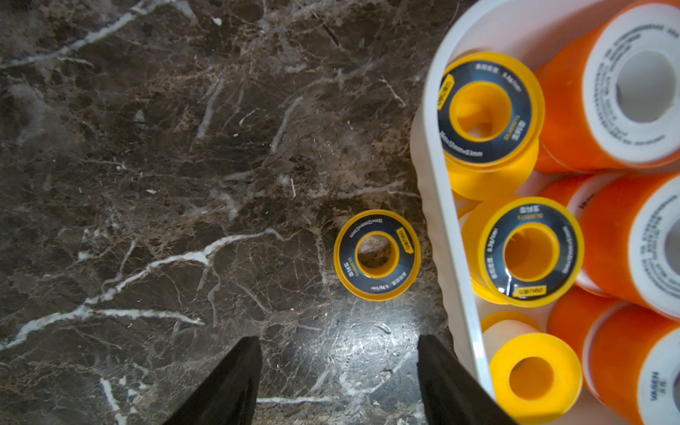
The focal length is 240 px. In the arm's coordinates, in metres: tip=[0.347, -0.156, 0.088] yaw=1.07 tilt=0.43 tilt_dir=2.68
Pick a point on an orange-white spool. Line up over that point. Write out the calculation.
Orange-white spool: pixel (615, 247)
Going straight down, the gripper lands at: (339, 282)
Offset right in the picture ~ 0.141 m
Offset up in the picture ~ 0.032 m
Picture right, in the arm's axes = (cos(yaw), sin(yaw)) = (cos(1.07), sin(1.07)) = (0.480, 0.877)
Picture up, in the arm's axes = (-sin(yaw), cos(yaw)) = (-0.877, 0.480)
Move = offset right * picture right + offset up * picture up = 0.141 * (0.480, 0.877) + 0.032 * (-0.877, 0.480) = (0.040, 0.139) m
Target = tip + move = (0.347, -0.156) + (0.040, 0.139) = (0.387, -0.017) m
Length of the move = sqrt(0.040**2 + 0.139**2) = 0.145 m
Lined up to begin with (within 0.02 m)? 0.145 >= 0.02, so no
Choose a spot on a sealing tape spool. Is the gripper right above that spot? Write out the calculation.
Sealing tape spool: pixel (379, 284)
Going straight down, the gripper lands at: (339, 282)
Offset right in the picture ~ 0.027 m
Offset up in the picture ~ 0.003 m
Picture right, in the arm's axes = (cos(yaw), sin(yaw)) = (cos(1.07), sin(1.07)) = (0.480, 0.877)
Picture up, in the arm's axes = (-sin(yaw), cos(yaw)) = (-0.877, 0.480)
Move = offset right * picture right + offset up * picture up = 0.027 * (0.480, 0.877) + 0.003 * (-0.877, 0.480) = (0.010, 0.025) m
Target = tip + move = (0.347, -0.156) + (0.010, 0.025) = (0.357, -0.131) m
Length of the move = sqrt(0.010**2 + 0.025**2) = 0.027 m
Lined up (within 0.02 m)? 0.027 >= 0.02, so no
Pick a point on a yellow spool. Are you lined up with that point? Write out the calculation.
Yellow spool: pixel (522, 236)
Going straight down, the gripper lands at: (339, 282)
Offset right in the picture ~ 0.105 m
Offset up in the picture ~ 0.036 m
Picture right, in the arm's axes = (cos(yaw), sin(yaw)) = (cos(1.07), sin(1.07)) = (0.480, 0.877)
Picture up, in the arm's axes = (-sin(yaw), cos(yaw)) = (-0.877, 0.480)
Move = offset right * picture right + offset up * picture up = 0.105 * (0.480, 0.877) + 0.036 * (-0.877, 0.480) = (0.019, 0.109) m
Target = tip + move = (0.347, -0.156) + (0.019, 0.109) = (0.366, -0.047) m
Length of the move = sqrt(0.019**2 + 0.109**2) = 0.111 m
Lined up (within 0.02 m)? 0.111 >= 0.02, so no
